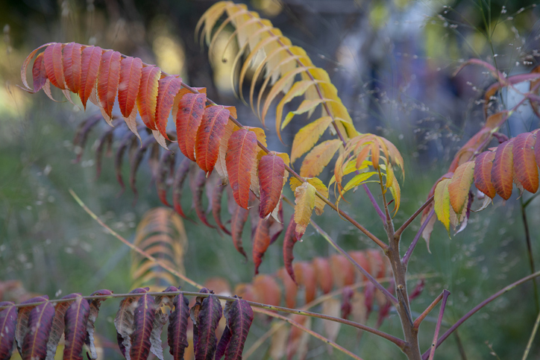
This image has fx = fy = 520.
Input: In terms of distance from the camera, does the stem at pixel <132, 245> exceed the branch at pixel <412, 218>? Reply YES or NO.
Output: YES.
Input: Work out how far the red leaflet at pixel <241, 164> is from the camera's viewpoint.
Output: The camera is 0.488 m from the red leaflet at pixel <241, 164>.
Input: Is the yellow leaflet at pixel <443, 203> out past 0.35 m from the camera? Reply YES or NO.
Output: YES.
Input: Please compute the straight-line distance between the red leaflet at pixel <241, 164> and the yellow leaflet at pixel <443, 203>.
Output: approx 0.201 m
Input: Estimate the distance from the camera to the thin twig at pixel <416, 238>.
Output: About 0.576 m.
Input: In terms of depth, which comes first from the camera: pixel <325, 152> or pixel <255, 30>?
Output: Looks like pixel <325, 152>.
